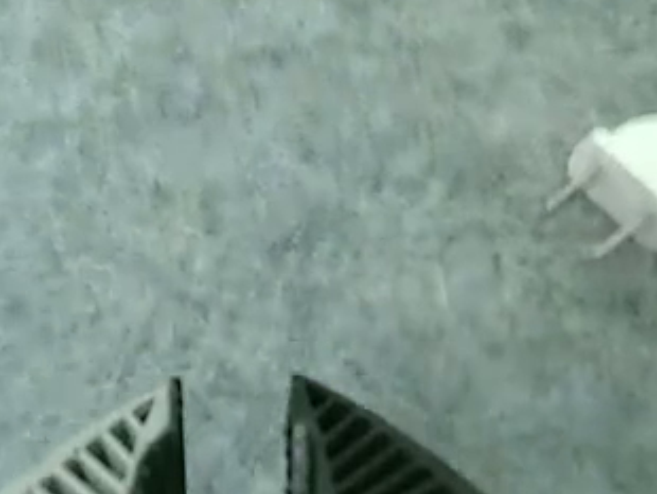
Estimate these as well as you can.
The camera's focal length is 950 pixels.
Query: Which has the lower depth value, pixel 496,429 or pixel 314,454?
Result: pixel 314,454
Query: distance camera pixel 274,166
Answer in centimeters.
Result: around 18.9 cm
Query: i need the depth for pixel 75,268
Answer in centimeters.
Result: around 17.9 cm
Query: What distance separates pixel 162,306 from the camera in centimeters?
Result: around 17.7 cm
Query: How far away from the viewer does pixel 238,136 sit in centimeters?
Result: around 19.1 cm
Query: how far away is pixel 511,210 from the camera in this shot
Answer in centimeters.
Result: around 18.9 cm
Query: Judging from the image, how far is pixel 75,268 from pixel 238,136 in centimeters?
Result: around 4.2 cm
